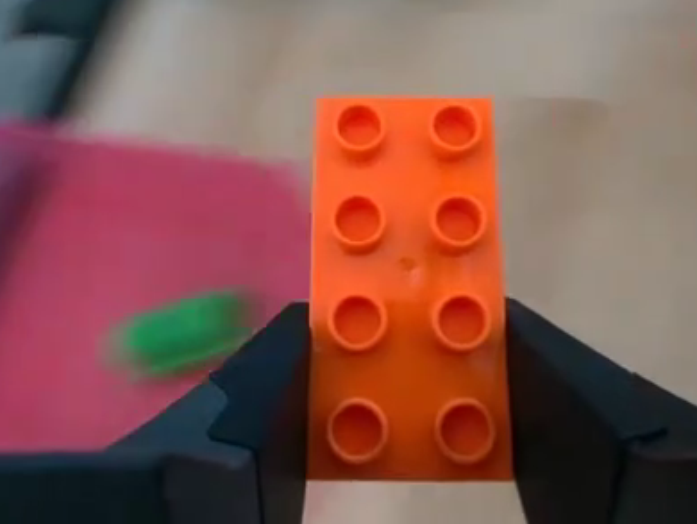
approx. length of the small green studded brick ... 0.070m
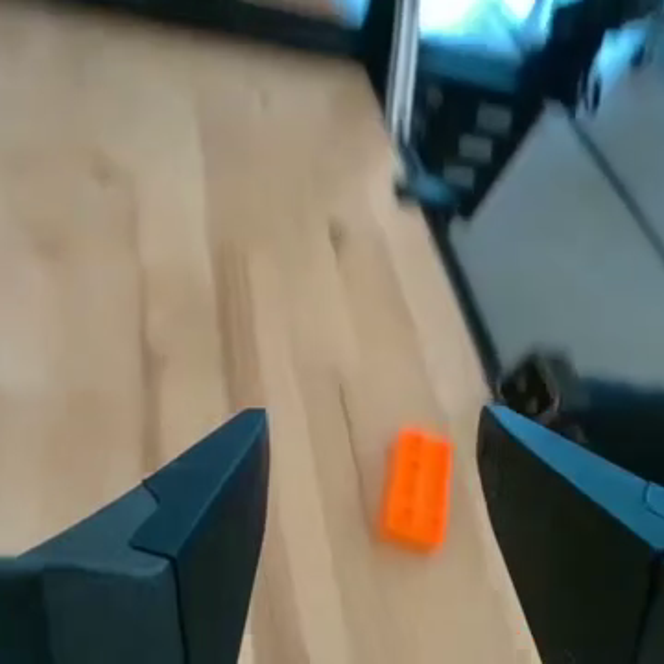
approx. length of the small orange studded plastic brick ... 0.065m
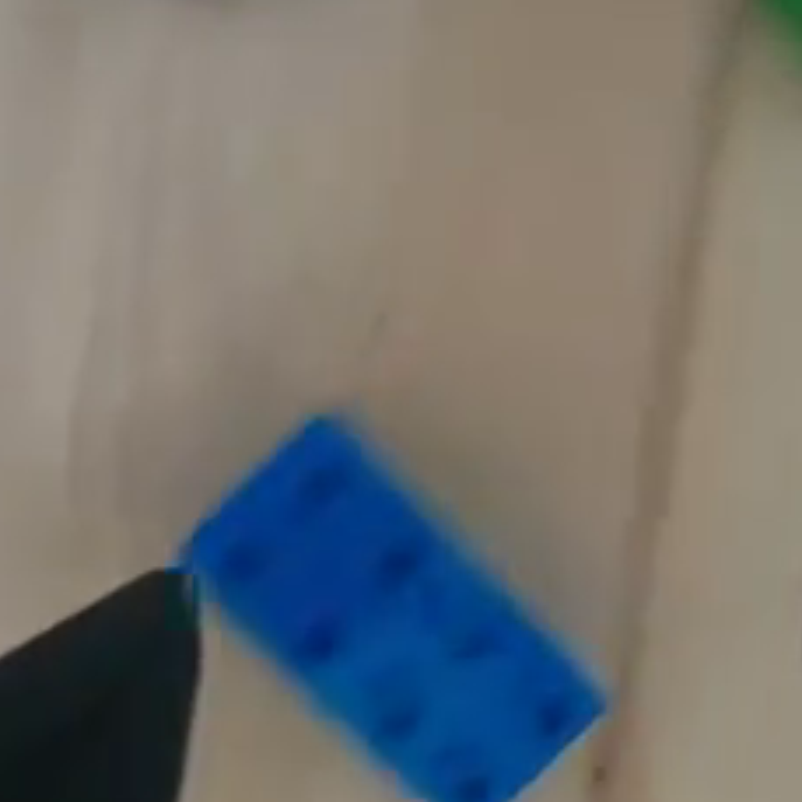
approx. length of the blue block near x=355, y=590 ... 0.065m
